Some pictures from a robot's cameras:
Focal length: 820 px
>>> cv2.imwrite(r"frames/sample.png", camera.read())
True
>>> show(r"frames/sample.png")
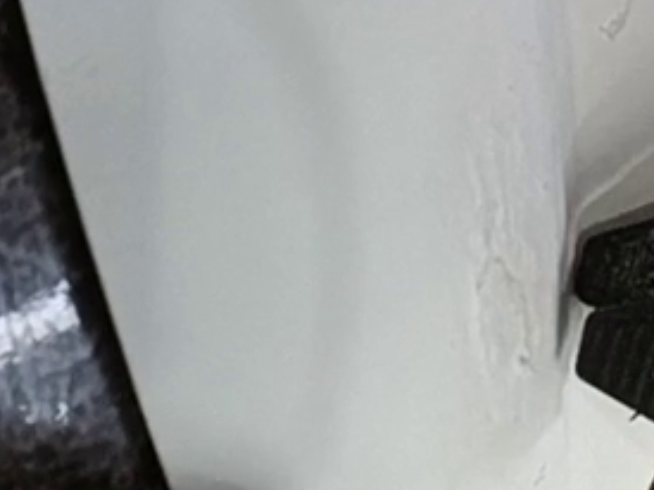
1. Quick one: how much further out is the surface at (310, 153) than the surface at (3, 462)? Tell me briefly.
Approximately 2.1 centimeters.
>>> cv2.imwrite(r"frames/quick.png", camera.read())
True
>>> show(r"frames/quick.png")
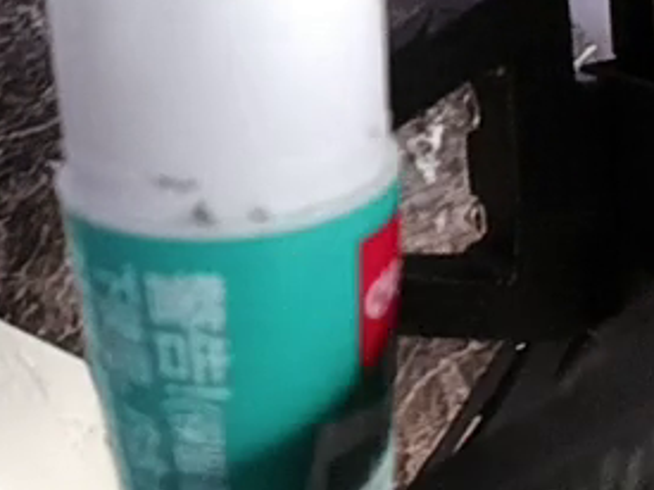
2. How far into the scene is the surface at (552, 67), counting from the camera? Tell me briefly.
Approximately 12.7 centimeters.
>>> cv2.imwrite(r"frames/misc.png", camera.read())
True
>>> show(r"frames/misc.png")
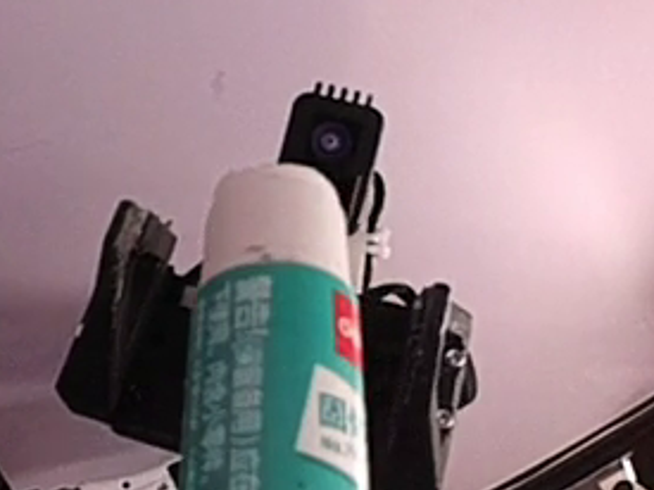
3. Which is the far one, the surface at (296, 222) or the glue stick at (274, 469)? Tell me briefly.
My answer is the surface at (296, 222).
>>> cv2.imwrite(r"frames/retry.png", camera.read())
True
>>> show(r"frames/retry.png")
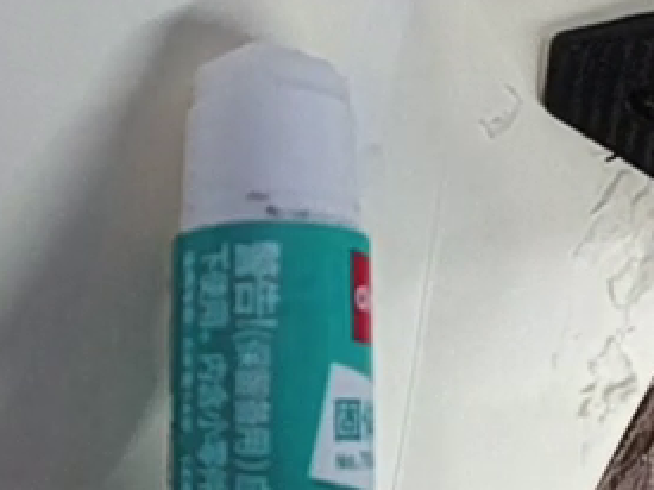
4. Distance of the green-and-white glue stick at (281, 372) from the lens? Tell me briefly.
I'd say 8.1 centimeters.
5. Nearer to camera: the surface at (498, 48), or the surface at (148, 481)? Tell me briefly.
The surface at (148, 481) is nearer.
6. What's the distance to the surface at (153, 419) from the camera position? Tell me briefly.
Roughly 11.0 centimeters from the viewpoint.
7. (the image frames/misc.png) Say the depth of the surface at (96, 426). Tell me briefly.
I'd say 79.6 centimeters.
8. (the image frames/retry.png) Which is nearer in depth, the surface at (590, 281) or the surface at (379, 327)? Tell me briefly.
The surface at (379, 327) is nearer the lens.
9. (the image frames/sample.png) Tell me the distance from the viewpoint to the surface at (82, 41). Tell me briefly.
It's 7.3 centimeters away.
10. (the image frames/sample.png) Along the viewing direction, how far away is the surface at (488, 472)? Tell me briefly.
14.6 centimeters or so.
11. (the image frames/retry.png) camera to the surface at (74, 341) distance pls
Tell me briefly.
Approximately 10.0 centimeters.
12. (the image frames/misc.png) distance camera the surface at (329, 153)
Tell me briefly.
Close to 30.3 centimeters.
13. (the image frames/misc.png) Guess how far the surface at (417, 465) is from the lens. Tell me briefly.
23.5 centimeters from the camera.
